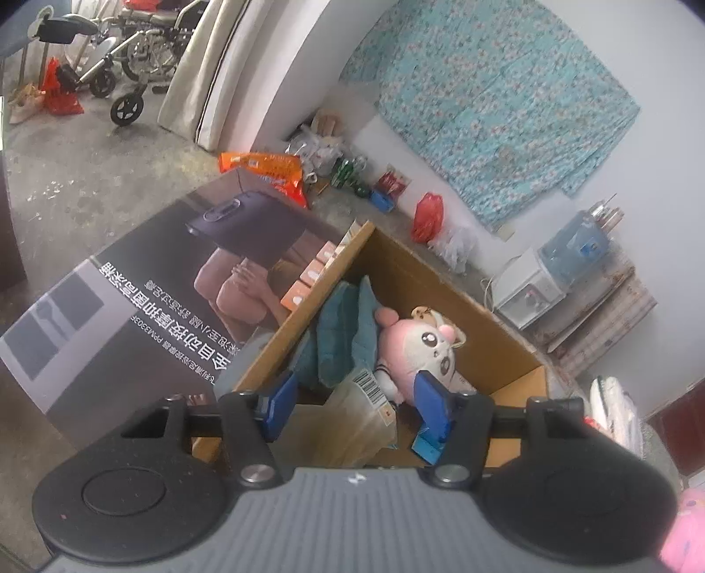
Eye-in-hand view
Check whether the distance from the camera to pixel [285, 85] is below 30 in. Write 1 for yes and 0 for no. 0
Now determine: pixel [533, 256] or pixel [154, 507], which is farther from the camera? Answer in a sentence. The more distant is pixel [533, 256].
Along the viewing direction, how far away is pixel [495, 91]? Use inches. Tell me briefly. Somewhere near 50.4 in.
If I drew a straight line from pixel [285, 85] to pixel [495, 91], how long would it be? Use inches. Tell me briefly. Roughly 39.3 in.
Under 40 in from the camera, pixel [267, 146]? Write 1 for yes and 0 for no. 0
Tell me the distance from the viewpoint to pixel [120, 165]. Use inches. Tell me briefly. 36.4 in from the camera.
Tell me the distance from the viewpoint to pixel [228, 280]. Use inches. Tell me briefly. Maybe 15.7 in.
